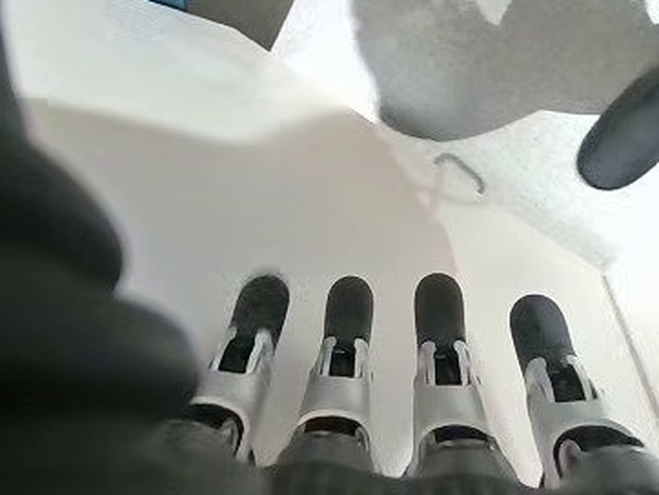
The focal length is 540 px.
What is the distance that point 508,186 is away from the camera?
1.737ft

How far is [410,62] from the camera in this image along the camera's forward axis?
54.1 cm

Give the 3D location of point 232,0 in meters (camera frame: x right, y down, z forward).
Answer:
(-0.098, -0.250, 0.591)

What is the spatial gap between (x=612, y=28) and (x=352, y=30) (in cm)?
23.3

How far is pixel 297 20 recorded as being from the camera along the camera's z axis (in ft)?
1.87

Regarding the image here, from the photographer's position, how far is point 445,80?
533 mm

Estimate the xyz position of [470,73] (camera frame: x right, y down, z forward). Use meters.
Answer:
(0.132, -0.161, 0.523)

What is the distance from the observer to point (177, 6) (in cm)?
43.0

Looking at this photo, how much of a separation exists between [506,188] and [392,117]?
133 millimetres

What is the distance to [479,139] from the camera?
0.53 m

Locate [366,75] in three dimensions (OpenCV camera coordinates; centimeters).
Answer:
(3.7, -16.8, 55.6)

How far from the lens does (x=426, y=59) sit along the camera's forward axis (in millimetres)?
534

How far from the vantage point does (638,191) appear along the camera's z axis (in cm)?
49.4

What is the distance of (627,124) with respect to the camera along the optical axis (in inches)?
18.63
